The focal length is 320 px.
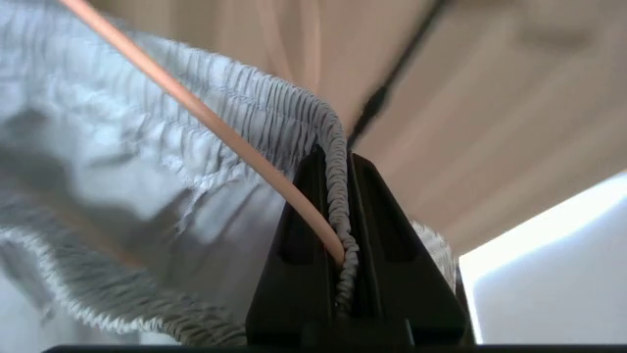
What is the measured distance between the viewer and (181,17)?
0.58 metres
